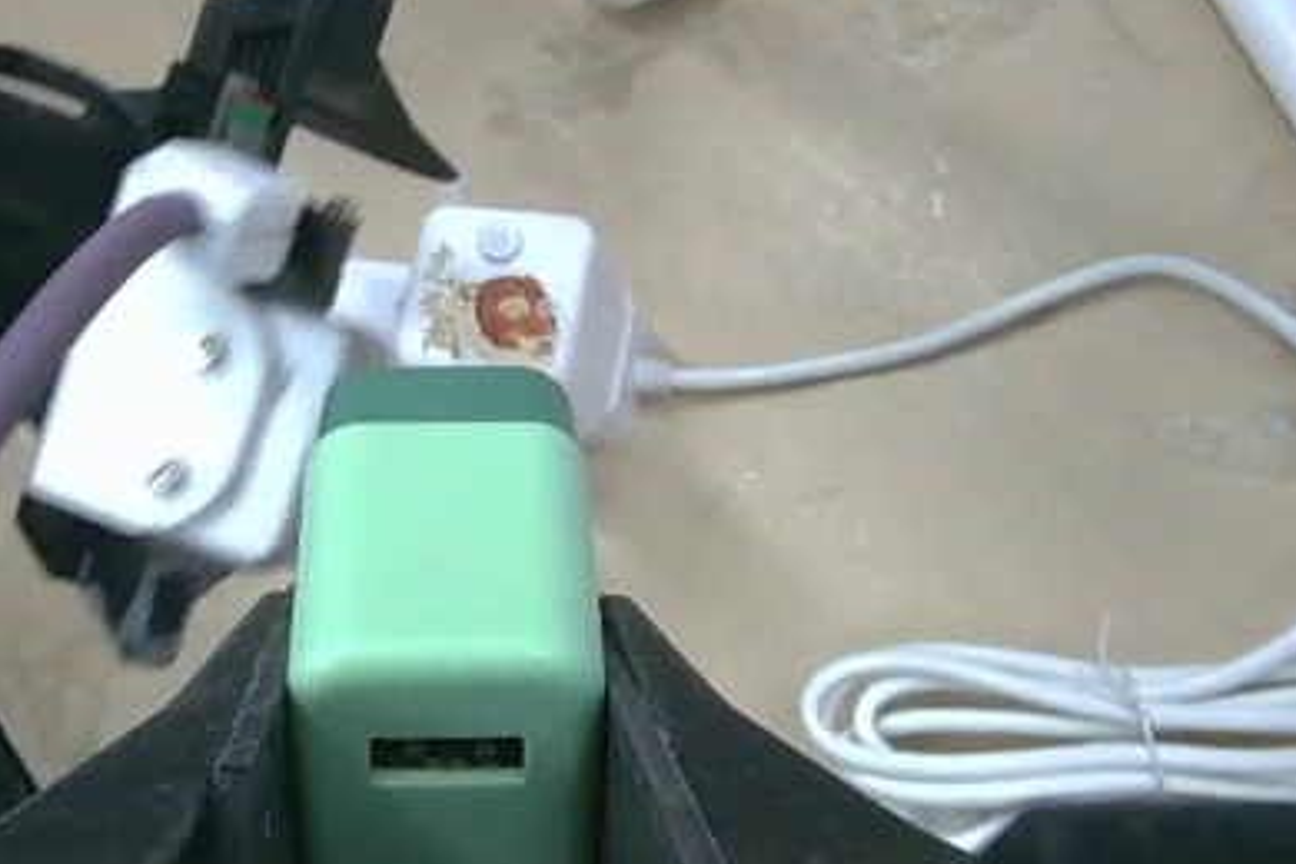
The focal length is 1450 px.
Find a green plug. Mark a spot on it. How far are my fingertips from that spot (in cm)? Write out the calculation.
Where the fingertips would meet: pixel (452, 608), depth ≈ 14.8 cm
Green plug: pixel (450, 589), depth ≈ 11.6 cm
Ahead = object depth - fingertip depth = 11.6 - 14.8 = -3.2 cm
Right of the fingertips ≈ 0.0 cm
Down from the fingertips ≈ -0.7 cm
Distance = sqrt(ahead^2 + right^2 + down^2) = sqrt((-3.2)^2 + 0.0^2 + (-0.7)^2) = 3.3 cm
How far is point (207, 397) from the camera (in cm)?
22.2
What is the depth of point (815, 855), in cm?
7.6
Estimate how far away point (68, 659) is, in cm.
53.5
